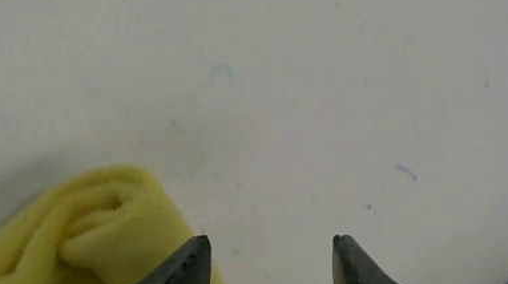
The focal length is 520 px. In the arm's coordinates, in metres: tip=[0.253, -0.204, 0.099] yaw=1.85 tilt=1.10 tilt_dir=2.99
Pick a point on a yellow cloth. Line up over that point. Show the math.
Yellow cloth: at (104, 227)
Going straight down, the gripper lands at: (140, 229)
Error right in the image ≈ -0.031 m
Error up in the image ≈ 0.003 m
Image right, in the arm's axes = (cos(yaw), sin(yaw)) = (cos(1.85), sin(1.85)) = (-0.276, 0.961)
Image up, in the arm's axes = (-sin(yaw), cos(yaw)) = (-0.961, -0.276)
Move = error right × image right + error up × image up = -0.031 × (-0.276, 0.961) + 0.003 × (-0.961, -0.276) = (0.006, -0.031) m
Target = tip + move = (0.253, -0.204) + (0.006, -0.031) = (0.259, -0.235) m
Length of the move = √(0.006² + (-0.031)²) = 0.032 m
Lined up before the move (within 0.02 m)? 0.032 ≥ 0.02, so no
